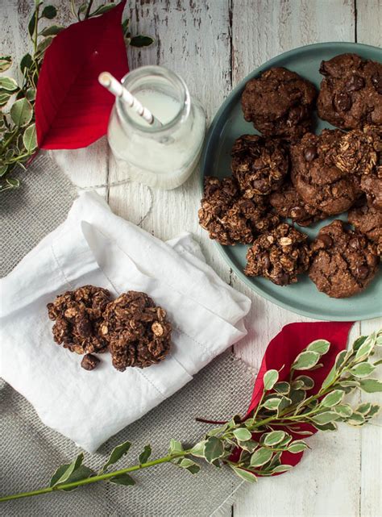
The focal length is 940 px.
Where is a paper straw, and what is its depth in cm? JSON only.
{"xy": [127, 97], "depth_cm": 69.5}
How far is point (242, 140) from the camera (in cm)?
81.1
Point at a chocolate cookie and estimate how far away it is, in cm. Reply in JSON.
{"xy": [321, 173], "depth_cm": 77.8}
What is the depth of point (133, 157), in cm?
76.7
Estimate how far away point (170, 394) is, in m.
0.823
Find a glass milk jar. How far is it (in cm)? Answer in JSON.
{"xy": [161, 142], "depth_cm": 74.3}
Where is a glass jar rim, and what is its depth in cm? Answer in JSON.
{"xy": [170, 80], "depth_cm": 73.8}
